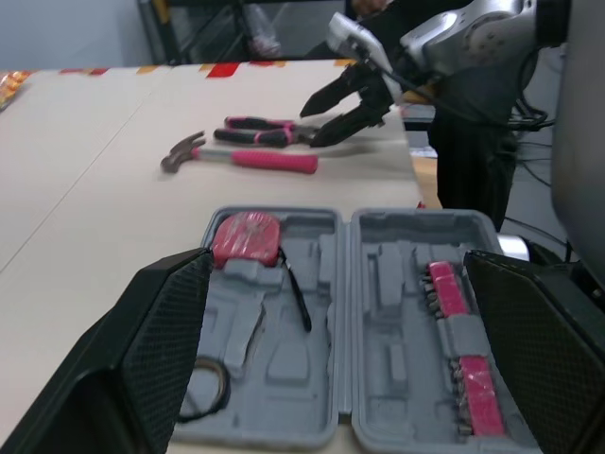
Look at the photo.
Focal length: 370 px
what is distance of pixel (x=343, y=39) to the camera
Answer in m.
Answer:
0.370 m
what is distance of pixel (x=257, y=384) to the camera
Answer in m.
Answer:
0.237 m
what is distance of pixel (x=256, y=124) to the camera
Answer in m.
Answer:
0.484 m
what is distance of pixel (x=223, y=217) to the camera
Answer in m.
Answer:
0.355 m
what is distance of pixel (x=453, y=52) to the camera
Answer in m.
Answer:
0.368 m
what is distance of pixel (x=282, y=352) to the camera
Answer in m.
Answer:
0.252 m
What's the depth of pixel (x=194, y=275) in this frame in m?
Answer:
0.086 m
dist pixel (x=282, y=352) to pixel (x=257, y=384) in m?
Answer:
0.026 m
